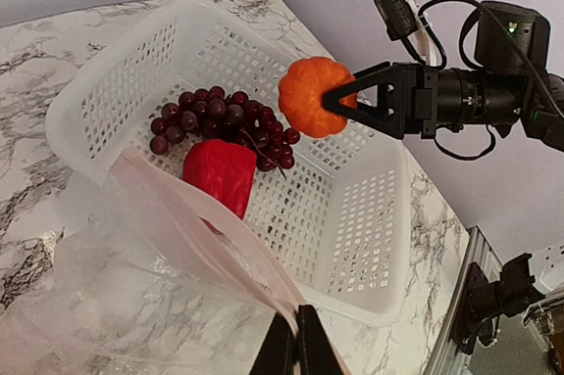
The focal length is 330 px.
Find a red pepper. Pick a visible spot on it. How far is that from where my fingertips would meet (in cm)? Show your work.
Where the fingertips would meet: pixel (296, 318), depth ≈ 9.3 cm
Red pepper: pixel (219, 166), depth ≈ 29.4 cm
Ahead = object depth - fingertip depth = 29.4 - 9.3 = 20.1 cm
Right of the fingertips ≈ -6.8 cm
Down from the fingertips ≈ -3.5 cm
Distance = √(ahead² + right² + down²) = √(20.1² + (-6.8)² + (-3.5)²) = 21.5 cm
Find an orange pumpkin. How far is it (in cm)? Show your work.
Pixel: (314, 75)
Opposite edges: (307, 134), (321, 57)
Span in pixels = √((321 - 307)² + (134 - 57)²) = 78 px
Actual span ≈ 7.4 cm
Distance = focal length · actual span / span in pixels = 330 · 7.4 / 78 = 31.3 cm
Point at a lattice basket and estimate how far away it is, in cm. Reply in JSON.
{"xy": [332, 220], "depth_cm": 42.6}
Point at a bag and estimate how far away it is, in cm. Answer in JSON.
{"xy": [155, 294], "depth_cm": 26.1}
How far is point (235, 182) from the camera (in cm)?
29.7
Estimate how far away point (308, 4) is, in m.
0.718
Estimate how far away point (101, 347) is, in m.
0.208
